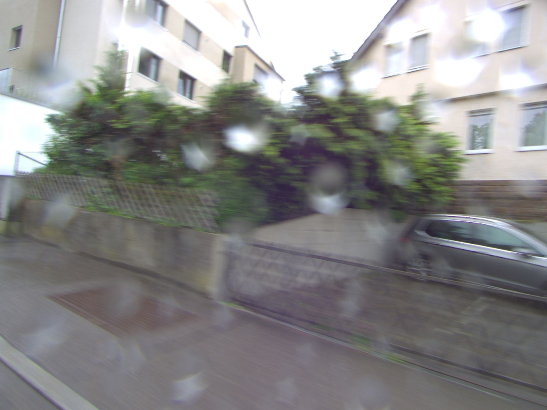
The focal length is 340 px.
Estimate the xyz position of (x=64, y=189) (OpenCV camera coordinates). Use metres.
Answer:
(-4.49, -0.31, 7.62)

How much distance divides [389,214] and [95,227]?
22.2ft

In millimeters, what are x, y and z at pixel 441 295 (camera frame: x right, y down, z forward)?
(3413, 1777, 6610)

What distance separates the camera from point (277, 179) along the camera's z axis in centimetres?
541

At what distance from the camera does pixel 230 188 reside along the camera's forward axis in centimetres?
513

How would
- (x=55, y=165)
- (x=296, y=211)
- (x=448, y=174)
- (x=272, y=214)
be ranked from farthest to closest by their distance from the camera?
(x=448, y=174) > (x=55, y=165) > (x=296, y=211) > (x=272, y=214)

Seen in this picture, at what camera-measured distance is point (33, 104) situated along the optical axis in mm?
11727

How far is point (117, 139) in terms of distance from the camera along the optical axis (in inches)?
264

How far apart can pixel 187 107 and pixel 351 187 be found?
11.7 ft

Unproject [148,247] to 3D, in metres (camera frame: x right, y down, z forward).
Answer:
(-2.02, 0.67, 5.64)

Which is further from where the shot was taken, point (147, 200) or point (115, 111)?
point (115, 111)

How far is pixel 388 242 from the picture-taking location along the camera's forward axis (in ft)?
29.0

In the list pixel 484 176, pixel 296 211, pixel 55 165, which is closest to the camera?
pixel 296 211

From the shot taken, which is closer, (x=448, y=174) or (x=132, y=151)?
(x=132, y=151)

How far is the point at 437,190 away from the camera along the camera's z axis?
8766 millimetres

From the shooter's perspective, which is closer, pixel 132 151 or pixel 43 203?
pixel 132 151

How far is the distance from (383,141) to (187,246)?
4431 mm

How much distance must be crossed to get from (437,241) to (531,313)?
2131 millimetres

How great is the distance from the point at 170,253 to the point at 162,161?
187 centimetres

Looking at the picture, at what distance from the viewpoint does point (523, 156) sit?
9723mm

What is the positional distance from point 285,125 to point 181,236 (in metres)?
2.30

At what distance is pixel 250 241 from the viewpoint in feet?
16.1

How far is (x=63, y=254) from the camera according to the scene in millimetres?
6874
